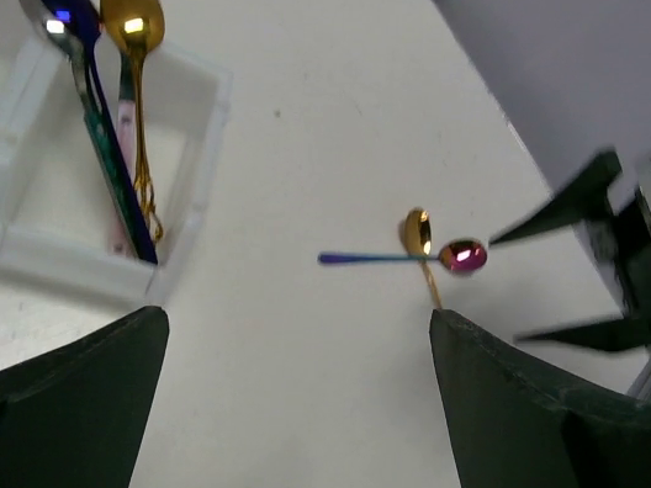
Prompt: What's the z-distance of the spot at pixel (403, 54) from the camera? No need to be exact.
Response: 26 in

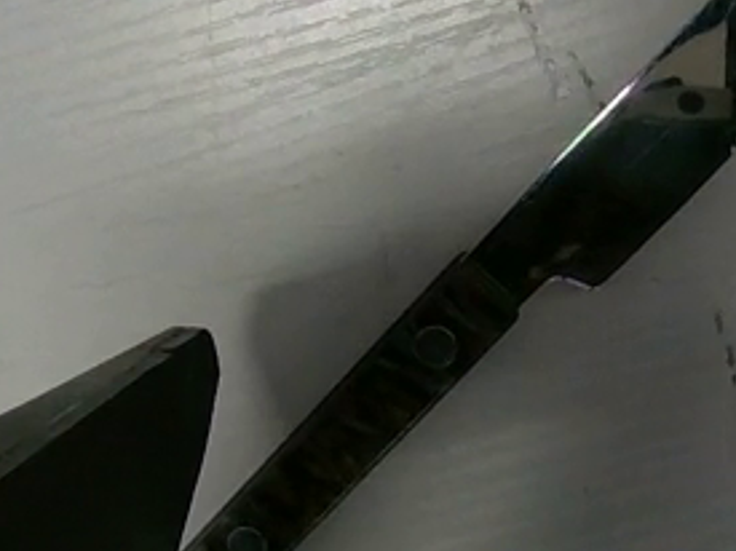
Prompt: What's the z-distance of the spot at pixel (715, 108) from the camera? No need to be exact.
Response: 6 in

